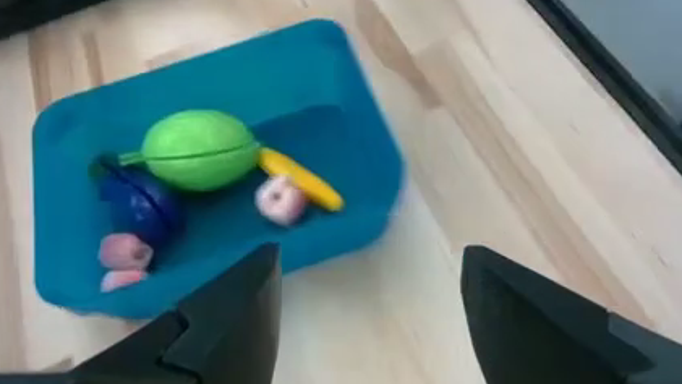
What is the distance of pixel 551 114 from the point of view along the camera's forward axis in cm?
34.1

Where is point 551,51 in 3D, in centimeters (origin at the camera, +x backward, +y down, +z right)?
(-36.4, -9.8, 14.6)

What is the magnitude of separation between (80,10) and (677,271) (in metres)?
0.470

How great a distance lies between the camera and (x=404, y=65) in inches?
14.61

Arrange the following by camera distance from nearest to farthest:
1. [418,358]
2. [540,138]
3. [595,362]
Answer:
1. [595,362]
2. [418,358]
3. [540,138]

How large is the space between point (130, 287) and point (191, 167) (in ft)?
0.271

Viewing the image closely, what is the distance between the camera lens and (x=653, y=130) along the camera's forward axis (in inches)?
12.88

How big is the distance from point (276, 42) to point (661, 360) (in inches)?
11.17

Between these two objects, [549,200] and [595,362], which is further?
[549,200]

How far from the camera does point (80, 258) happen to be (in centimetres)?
28.7

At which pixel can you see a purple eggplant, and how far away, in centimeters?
(140,208), 31.0 centimeters

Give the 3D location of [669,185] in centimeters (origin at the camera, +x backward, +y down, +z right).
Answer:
(-31.2, -0.4, 19.3)

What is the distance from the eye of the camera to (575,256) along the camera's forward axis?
0.298m

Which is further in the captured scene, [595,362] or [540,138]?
[540,138]

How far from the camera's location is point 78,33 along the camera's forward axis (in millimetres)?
418

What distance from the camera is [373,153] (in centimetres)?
31.0

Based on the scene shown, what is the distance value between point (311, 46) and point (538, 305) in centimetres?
27.0

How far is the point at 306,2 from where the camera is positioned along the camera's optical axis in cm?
40.9
